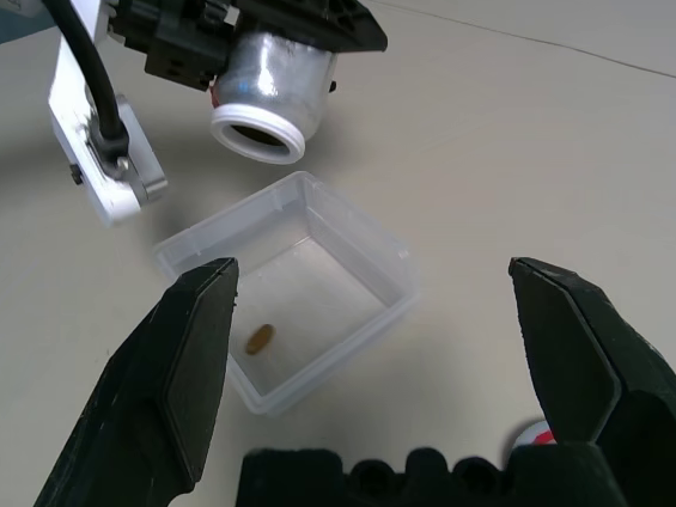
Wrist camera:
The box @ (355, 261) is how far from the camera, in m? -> 0.283 m
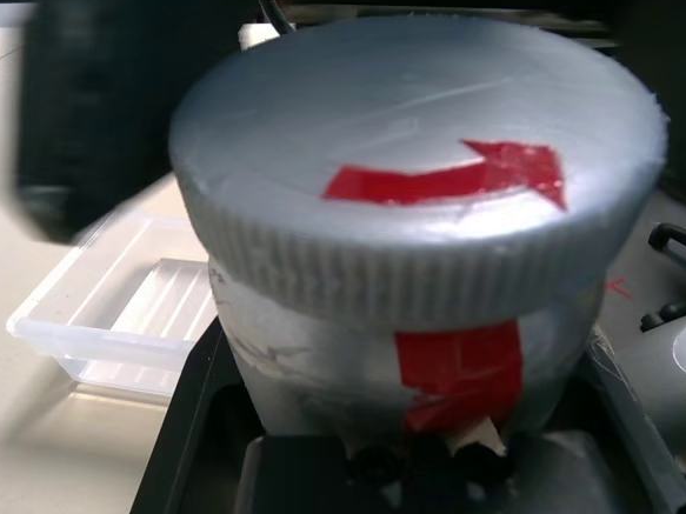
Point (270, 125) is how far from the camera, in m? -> 0.060 m
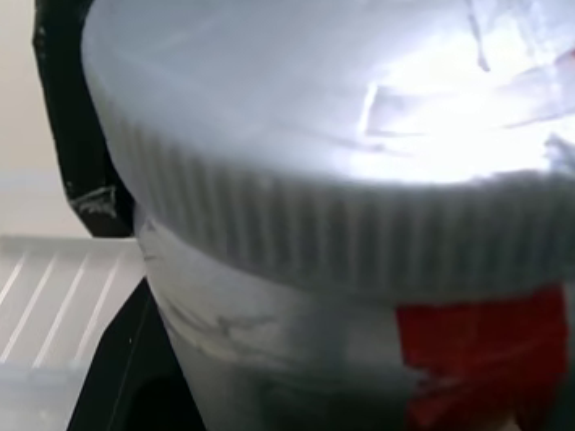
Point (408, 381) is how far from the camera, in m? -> 0.058 m
